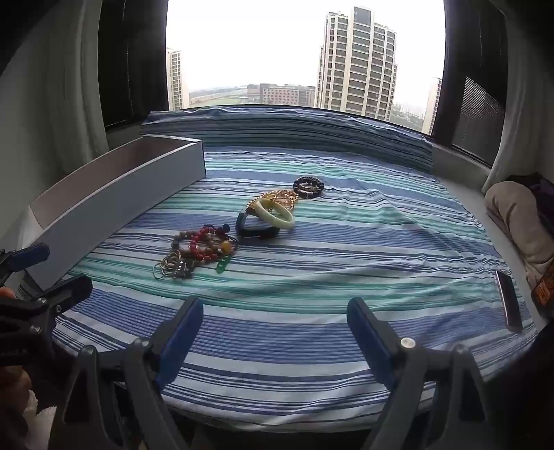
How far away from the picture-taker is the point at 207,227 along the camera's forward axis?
0.345 meters

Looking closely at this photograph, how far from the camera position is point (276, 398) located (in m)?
0.171

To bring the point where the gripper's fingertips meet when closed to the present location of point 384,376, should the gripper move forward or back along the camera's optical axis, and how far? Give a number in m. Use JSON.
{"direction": "back", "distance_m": 0.067}

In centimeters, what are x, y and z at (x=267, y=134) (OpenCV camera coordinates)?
(-2.5, -36.9, 68.6)

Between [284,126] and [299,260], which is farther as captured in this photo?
[284,126]

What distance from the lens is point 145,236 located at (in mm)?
342

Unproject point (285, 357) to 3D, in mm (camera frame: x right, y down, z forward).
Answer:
(12, 130, 208)

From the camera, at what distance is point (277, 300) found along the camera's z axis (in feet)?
0.867

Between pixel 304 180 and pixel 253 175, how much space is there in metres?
0.130

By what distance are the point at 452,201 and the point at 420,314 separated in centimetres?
52.4

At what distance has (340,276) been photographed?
0.291 metres

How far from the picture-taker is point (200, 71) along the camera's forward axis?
67.4 centimetres

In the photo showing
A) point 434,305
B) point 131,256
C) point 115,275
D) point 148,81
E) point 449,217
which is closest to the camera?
point 434,305

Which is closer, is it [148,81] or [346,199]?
[346,199]

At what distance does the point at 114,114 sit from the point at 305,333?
1271 mm

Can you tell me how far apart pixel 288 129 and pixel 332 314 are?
640 millimetres

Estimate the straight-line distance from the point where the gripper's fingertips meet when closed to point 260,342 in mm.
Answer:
124

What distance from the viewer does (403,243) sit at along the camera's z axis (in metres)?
0.351

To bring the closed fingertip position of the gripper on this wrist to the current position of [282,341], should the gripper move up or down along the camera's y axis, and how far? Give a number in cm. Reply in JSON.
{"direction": "down", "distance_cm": 8.0}

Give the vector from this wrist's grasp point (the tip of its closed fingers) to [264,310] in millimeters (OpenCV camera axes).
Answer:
(-13, 52, 124)

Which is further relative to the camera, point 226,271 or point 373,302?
point 226,271

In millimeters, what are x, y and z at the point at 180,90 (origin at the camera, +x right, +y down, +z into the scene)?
(-425, -673, 726)

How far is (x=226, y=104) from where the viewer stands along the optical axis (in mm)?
779

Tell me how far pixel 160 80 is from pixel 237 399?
1.101 meters

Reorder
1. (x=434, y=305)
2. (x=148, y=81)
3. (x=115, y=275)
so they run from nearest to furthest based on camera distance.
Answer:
1. (x=434, y=305)
2. (x=115, y=275)
3. (x=148, y=81)

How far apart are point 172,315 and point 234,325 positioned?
82 millimetres

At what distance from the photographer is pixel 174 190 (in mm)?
448
